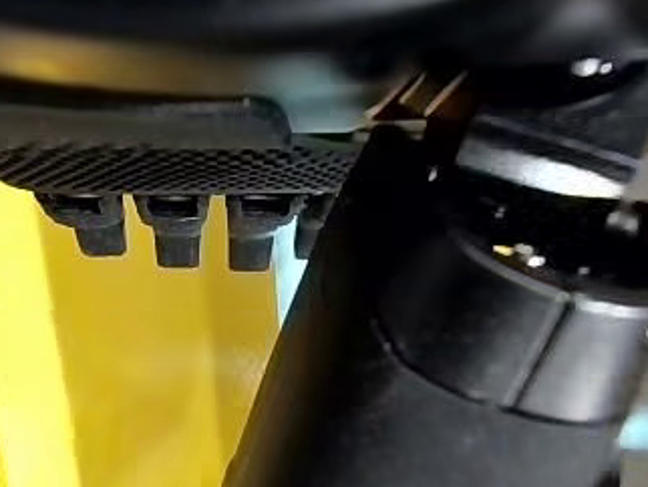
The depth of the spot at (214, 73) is 6 centimeters.
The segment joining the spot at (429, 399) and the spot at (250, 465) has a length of 3 centimeters.
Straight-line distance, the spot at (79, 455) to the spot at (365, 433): 57 centimeters.
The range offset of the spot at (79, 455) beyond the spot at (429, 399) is 48 centimeters.
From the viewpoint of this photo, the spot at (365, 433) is 8 centimeters away.
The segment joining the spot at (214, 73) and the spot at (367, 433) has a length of 5 centimeters.
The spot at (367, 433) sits 8 centimeters from the camera.
